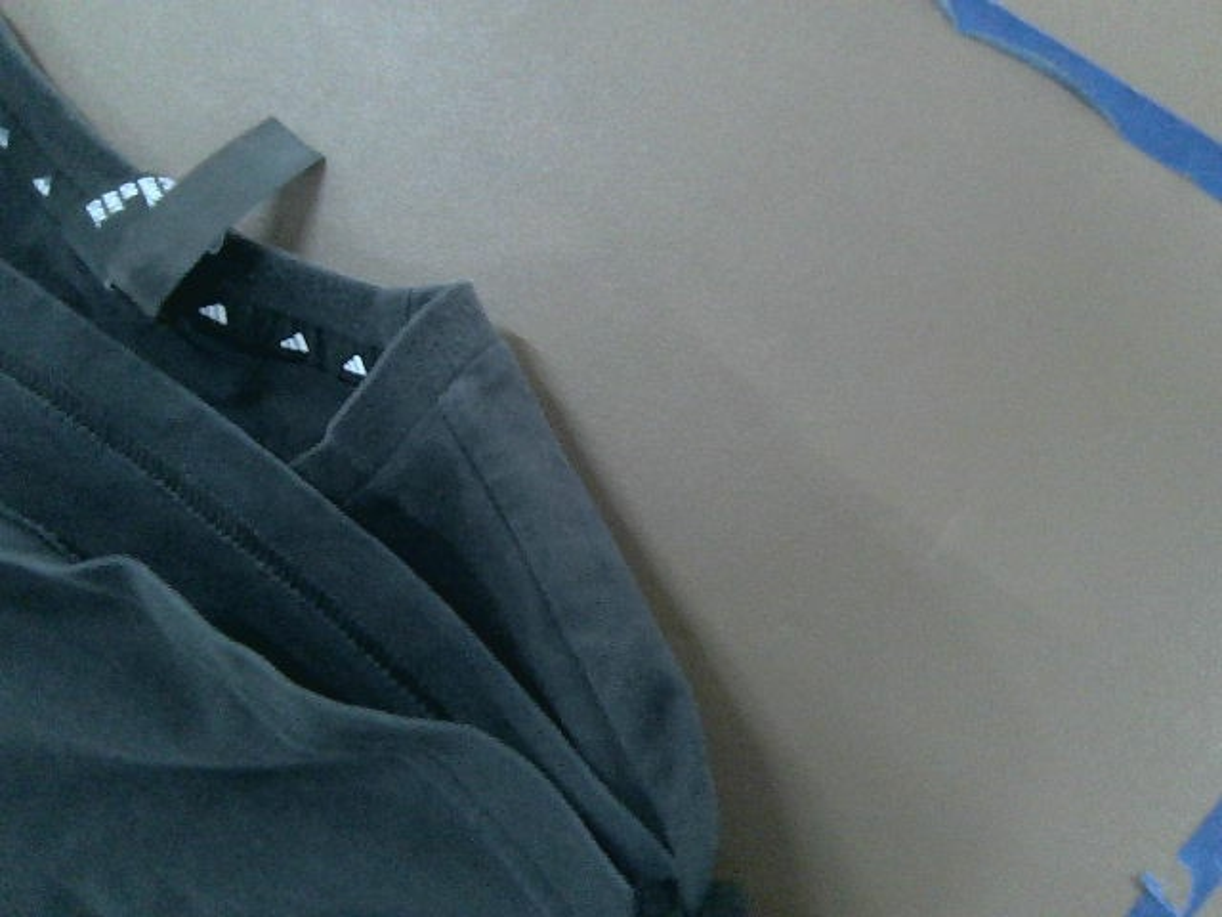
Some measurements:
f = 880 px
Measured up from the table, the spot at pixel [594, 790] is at 2 centimeters.
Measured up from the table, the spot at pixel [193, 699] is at 3 centimeters.
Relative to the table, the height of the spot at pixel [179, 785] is 3 centimeters.
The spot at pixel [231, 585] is 2 centimeters above the table.
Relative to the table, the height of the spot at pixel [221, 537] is 2 centimeters.
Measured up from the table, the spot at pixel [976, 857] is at 0 centimeters.
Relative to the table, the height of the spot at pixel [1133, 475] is 0 centimeters.
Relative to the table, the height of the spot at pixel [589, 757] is 2 centimeters.
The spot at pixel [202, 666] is 3 centimeters above the table.
